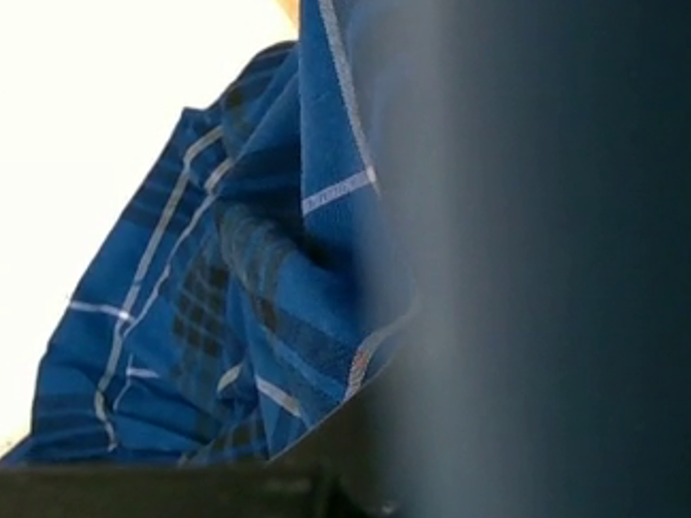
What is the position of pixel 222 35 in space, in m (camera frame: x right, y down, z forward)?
(-0.057, -0.106, 0.397)

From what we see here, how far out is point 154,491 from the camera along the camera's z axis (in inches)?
1.41

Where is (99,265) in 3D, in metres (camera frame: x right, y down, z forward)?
(-0.109, 0.002, 0.396)

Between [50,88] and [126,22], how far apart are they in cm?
4.8

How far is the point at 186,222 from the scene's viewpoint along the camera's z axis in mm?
380

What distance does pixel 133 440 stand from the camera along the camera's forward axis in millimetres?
382

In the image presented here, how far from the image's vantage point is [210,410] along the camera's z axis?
0.373 metres

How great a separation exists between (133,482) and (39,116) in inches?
16.05

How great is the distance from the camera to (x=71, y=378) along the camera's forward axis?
395 millimetres

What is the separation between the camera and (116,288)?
0.393 m

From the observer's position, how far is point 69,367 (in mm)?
396

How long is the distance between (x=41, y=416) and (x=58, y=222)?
0.087m

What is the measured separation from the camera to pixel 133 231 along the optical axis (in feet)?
1.278

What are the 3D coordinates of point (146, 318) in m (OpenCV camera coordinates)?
(-0.086, 0.026, 0.387)

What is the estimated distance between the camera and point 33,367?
1.322 feet
